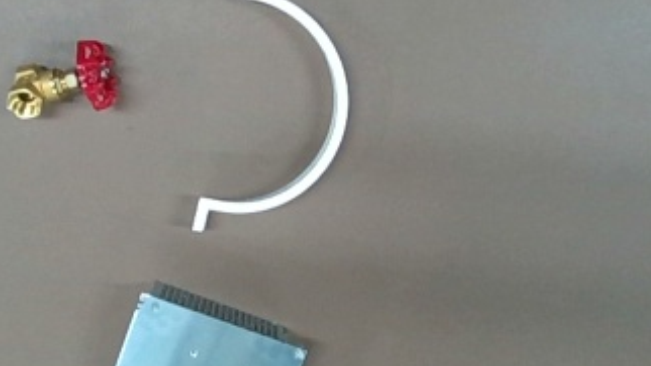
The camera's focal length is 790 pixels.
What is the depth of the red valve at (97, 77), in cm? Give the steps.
Actual size ≈ 4.8 cm
Edge pixels: (88, 41), (106, 107)
Apparent size = √((106 − 88)² + (107 − 41)²) = 68 px
Depth = focal length × actual size / apparent size = 790 × 4.8 / 68 = 55.8 cm
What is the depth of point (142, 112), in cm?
58.9
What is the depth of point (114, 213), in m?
0.60
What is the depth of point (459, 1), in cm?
56.9
